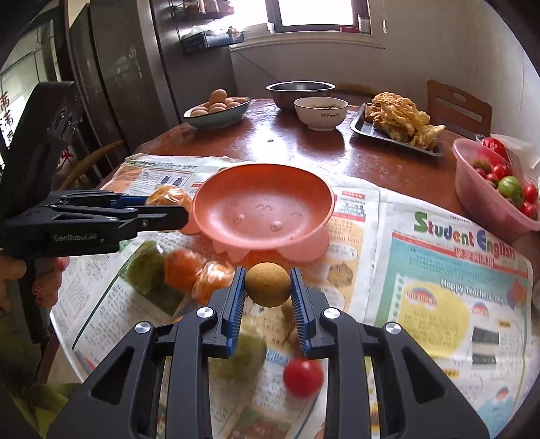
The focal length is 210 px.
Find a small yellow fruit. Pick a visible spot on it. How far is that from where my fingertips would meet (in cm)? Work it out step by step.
Where the fingertips would meet: pixel (269, 280), depth ≈ 12.9 cm
Small yellow fruit: pixel (267, 281), depth ≈ 10.8 cm
Forward = object depth - fingertip depth = 10.8 - 12.9 = -2.1 cm
Right of the fingertips ≈ -0.1 cm
Down from the fingertips ≈ -0.6 cm
Straight-line distance = √(forward² + right² + down²) = √((-2.1)² + (-0.1)² + (-0.6)²) = 2.2 cm
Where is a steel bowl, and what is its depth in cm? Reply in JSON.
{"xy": [286, 93], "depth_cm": 43.2}
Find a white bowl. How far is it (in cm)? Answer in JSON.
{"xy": [319, 119], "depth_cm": 35.6}
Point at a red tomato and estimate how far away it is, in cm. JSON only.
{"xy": [302, 375], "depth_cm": 10.3}
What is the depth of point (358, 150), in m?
0.326
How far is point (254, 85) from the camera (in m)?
1.083
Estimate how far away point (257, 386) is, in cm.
11.8
